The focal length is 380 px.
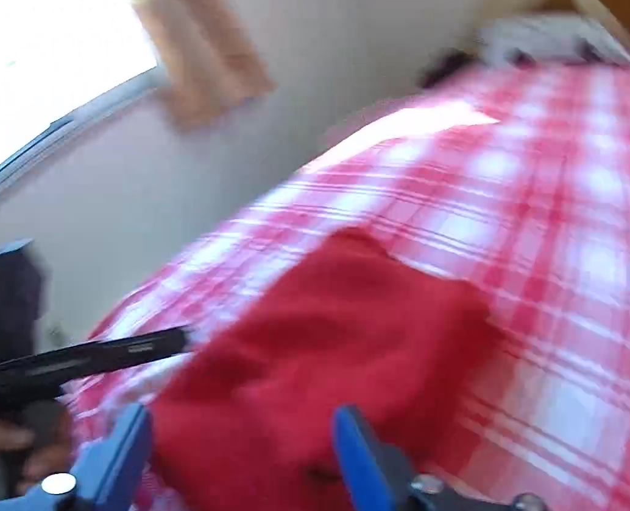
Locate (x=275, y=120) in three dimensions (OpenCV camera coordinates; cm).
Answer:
(-14.1, -56.0, 147.0)

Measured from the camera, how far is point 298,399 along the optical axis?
19.4cm

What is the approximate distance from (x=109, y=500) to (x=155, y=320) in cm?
38.1

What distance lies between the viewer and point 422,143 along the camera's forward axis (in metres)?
0.605

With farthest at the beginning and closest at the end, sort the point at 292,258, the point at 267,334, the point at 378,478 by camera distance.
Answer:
the point at 292,258, the point at 267,334, the point at 378,478

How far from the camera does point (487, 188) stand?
1.393 ft

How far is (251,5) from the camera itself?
4.285 ft

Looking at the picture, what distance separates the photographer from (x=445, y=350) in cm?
20.3

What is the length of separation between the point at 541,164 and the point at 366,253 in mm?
322

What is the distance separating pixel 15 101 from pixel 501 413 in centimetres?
147.6

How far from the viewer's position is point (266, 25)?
4.479 feet

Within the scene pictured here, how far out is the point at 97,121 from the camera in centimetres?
106.9

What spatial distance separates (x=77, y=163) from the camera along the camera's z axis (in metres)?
1.048

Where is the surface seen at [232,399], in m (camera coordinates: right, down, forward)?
(-0.047, 0.084, 0.203)

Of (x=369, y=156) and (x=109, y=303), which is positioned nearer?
(x=369, y=156)

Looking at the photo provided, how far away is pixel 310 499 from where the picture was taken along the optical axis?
149mm

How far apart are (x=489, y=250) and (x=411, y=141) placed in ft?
1.158

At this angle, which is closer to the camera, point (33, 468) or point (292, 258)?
point (33, 468)

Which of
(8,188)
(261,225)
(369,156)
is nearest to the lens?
(261,225)

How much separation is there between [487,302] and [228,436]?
22.0cm

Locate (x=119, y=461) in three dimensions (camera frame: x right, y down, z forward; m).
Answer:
(-0.047, 0.050, 0.072)

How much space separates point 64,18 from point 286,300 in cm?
145.1

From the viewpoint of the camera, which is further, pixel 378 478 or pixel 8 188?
pixel 8 188
